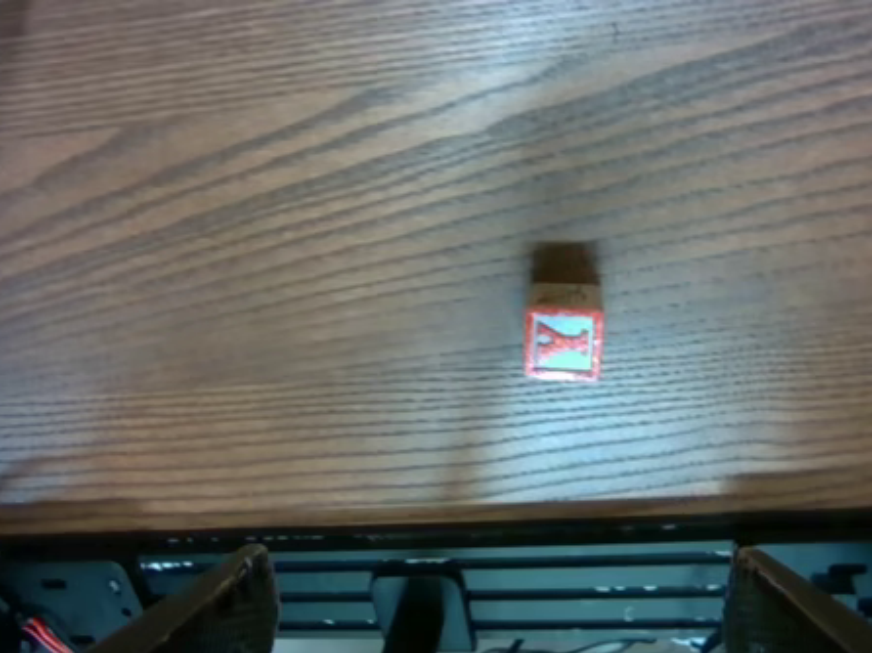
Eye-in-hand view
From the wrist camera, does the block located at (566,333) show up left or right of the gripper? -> Right
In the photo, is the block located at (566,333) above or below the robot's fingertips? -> Above
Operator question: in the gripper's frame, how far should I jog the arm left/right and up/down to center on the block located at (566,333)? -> 0.025 metres right, 0.024 metres down
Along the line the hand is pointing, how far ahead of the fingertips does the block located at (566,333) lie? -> 0.150 metres
